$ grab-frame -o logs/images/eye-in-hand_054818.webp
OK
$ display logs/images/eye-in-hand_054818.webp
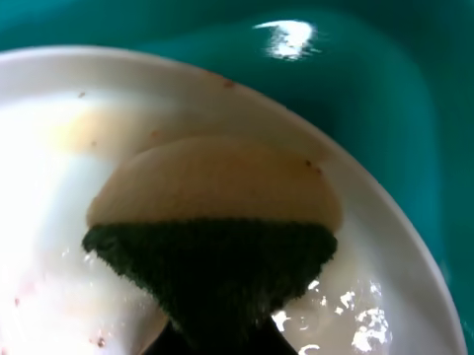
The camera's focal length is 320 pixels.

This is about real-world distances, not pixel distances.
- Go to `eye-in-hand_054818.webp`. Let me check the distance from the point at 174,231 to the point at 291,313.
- It's about 4 centimetres.
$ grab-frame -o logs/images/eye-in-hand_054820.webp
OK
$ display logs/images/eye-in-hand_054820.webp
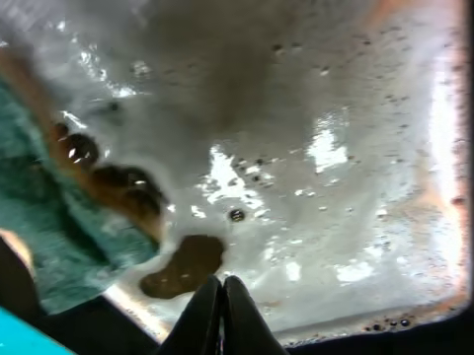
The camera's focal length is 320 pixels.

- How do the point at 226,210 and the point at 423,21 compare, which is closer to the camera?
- The point at 423,21 is closer to the camera.
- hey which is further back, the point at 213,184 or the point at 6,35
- The point at 213,184 sits farther back.
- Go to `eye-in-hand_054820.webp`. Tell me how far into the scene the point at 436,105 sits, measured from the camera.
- Around 11 centimetres.
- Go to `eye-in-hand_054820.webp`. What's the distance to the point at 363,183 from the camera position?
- Roughly 13 centimetres from the viewpoint.
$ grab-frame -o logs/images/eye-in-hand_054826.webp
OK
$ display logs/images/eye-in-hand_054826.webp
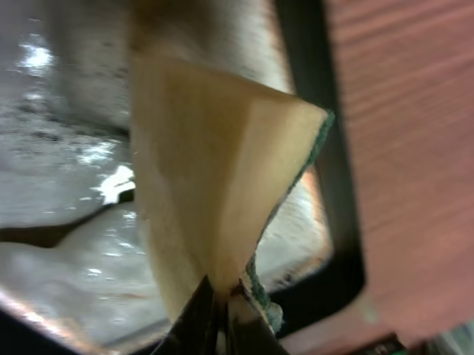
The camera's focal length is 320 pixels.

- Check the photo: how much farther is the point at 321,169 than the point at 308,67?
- 3 centimetres, approximately.
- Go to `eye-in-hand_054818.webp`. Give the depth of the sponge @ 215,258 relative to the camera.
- The camera is 6 centimetres from the sponge @ 215,258.
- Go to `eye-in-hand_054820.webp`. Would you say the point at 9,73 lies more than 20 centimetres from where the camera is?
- No.
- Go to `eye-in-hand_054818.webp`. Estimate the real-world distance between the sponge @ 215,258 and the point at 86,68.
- Straight line: 5 centimetres.
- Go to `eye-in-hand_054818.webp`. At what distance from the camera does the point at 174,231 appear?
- Roughly 7 centimetres from the viewpoint.
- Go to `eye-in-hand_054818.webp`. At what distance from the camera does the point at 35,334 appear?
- 10 centimetres.
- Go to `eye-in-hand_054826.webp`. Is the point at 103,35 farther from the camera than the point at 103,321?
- No.
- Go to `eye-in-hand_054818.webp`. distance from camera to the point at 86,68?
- It's roughly 7 centimetres from the lens.
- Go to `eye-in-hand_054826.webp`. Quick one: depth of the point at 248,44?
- That's 12 centimetres.
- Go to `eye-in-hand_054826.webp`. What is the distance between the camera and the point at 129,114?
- I'd estimate 12 centimetres.
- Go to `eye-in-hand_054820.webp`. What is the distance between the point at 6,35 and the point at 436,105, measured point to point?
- They're about 14 centimetres apart.
